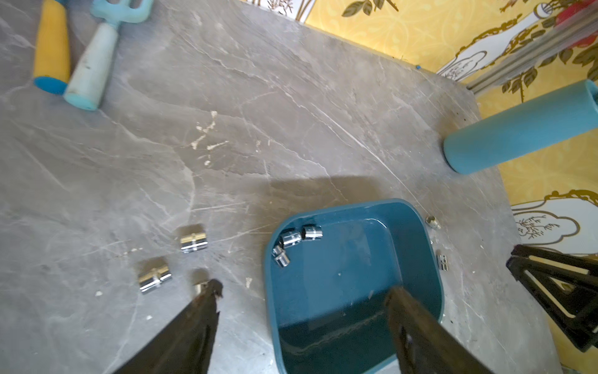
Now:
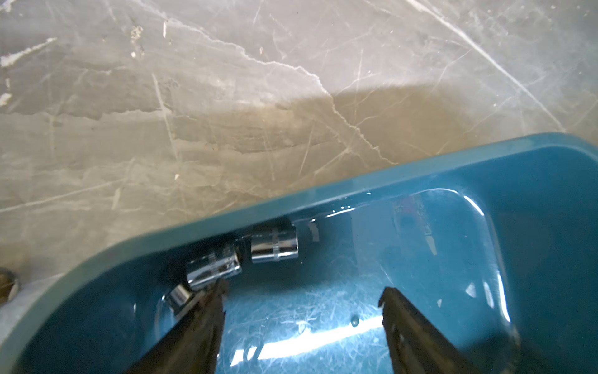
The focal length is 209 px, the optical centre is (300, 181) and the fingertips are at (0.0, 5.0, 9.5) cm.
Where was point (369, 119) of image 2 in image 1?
[344, 187]
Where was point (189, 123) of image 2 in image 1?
[276, 181]
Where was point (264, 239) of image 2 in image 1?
[310, 229]
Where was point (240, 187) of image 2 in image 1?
[295, 210]
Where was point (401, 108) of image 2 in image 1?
[355, 184]
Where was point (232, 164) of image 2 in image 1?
[292, 199]
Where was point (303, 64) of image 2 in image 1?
[319, 162]
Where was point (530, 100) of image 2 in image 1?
[403, 187]
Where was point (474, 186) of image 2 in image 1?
[383, 218]
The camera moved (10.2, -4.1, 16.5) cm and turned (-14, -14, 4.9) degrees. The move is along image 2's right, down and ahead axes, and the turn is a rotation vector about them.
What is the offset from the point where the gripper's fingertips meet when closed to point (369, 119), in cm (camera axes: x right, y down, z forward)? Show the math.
Same point in image 1: (344, 187)
Lens distortion: small
Without the rotation = (344, 187) rotated by (14, 14, -4.9) degrees = (402, 127)
Parallax in x = 402 - 369 = 33 px
Pixels from centre = 402 - 300 = 102 px
Depth = (focal length * move right - pixels from centre * move ahead) / parallax = (209 * 10.2 - 102 * 16.5) / 33 = (2131.8 - 1683) / 33 = 448.8 / 33 = 13.6 cm
Right of the camera ~ 4.5 cm
Down from the camera ~ -3.8 cm
Offset = (right, down, depth) - fingertips = (4.5, -3.8, 13.6) - (0.0, 5.0, 9.5) = (4.5, -8.8, 4.1) cm
Between the fingers? no
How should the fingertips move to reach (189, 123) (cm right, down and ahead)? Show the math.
Same point in image 1: (276, 181)
Lens distortion: small
Without the rotation = (276, 181) rotated by (14, 14, -4.9) degrees = (325, 129)
Parallax in x = 325 - 189 = 136 px
Pixels from centre = 325 - 300 = 25 px
Depth = (focal length * move right - pixels from centre * move ahead) / parallax = (209 * 10.2 - 25 * 16.5) / 136 = (2131.8 - 412.5) / 136 = 1719.3 / 136 = 12.6 cm
Right of the camera ~ -6.7 cm
Down from the camera ~ -3.3 cm
Offset = (right, down, depth) - fingertips = (-6.7, -3.3, 12.6) - (0.0, 5.0, 9.5) = (-6.7, -8.3, 3.1) cm
Between the fingers? no
